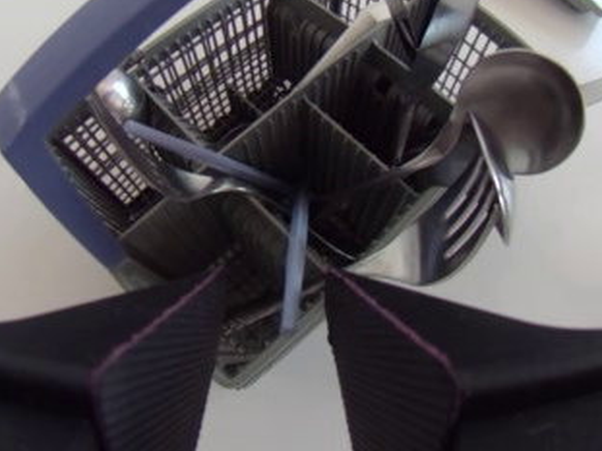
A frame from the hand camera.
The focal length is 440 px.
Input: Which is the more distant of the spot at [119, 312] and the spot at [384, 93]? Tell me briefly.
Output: My answer is the spot at [384, 93].
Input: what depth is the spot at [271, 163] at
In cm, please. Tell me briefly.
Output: Somewhere near 21.4 cm.
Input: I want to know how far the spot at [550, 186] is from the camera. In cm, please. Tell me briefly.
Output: 30.1 cm from the camera.
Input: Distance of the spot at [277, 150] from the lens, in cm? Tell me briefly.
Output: Maybe 20.9 cm.
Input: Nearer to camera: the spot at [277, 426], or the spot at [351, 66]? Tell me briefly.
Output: The spot at [351, 66] is nearer.
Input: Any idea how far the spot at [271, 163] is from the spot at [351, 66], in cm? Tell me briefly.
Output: Close to 6.2 cm.
